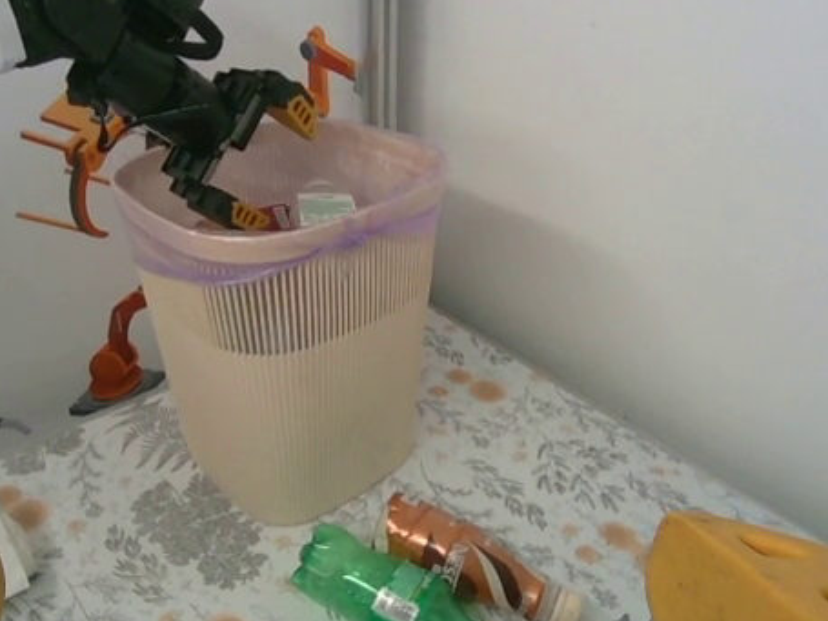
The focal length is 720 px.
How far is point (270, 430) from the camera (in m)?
0.583
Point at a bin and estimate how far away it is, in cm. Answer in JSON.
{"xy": [281, 383], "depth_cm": 55.7}
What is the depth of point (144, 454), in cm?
74.6
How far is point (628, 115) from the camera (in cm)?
70.2
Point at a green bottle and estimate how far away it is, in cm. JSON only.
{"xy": [401, 592], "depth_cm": 52.0}
